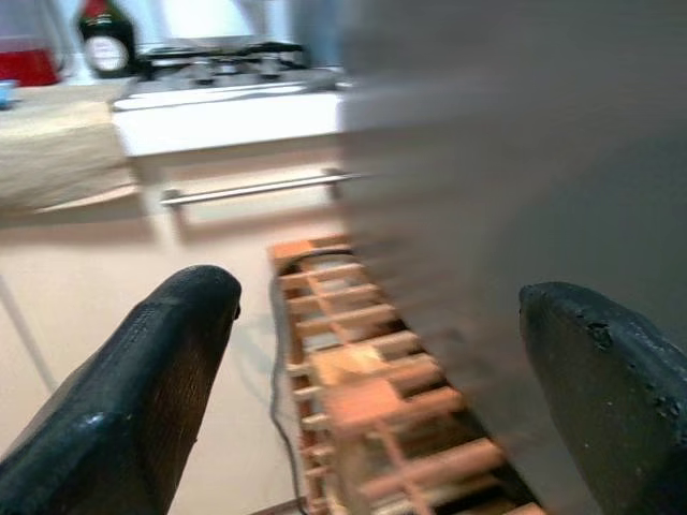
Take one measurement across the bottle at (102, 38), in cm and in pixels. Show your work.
Real size: about 8.8 cm
Edge pixels: (83, 40), (133, 35)
Size in pixels = sqrt((133 - 83)^2 + (40 - 35)^2) = 50 px
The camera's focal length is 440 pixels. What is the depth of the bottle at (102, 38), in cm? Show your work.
Distance from the camera = focal length * real size / size in pixels = 440 * 8.8 / 50 = 77.4 cm
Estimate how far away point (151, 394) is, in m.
0.061
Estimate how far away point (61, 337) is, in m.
0.503
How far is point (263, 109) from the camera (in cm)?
45.6
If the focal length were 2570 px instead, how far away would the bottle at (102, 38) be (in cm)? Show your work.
Distance from the camera = focal length * real size / size in pixels = 2570 * 8.8 / 50 = 452.3 cm
